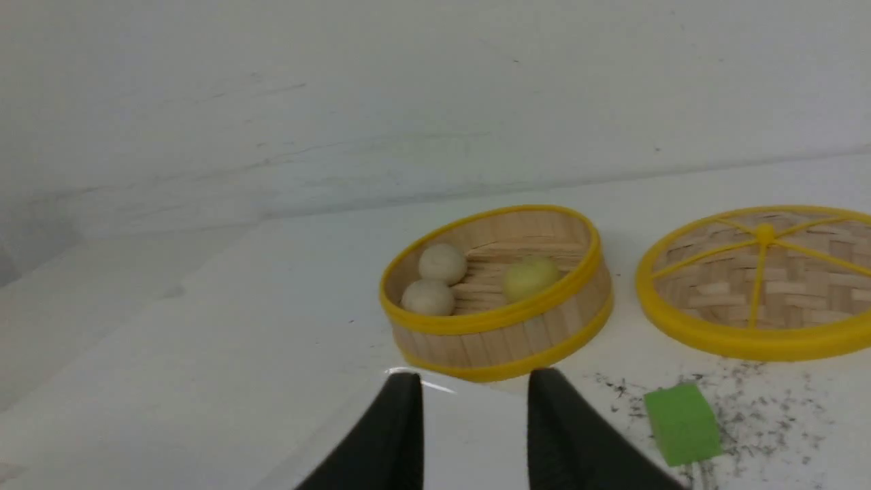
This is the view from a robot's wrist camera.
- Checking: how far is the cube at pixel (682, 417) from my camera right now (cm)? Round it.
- It's 39 centimeters away.
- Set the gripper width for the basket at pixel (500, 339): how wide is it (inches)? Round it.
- Roughly 8 inches.
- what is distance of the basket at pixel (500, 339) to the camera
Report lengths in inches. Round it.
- I'd estimate 20 inches.
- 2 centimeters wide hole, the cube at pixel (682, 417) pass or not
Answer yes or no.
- no
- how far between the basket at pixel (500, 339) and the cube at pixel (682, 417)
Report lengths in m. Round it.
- Looks like 0.16 meters.
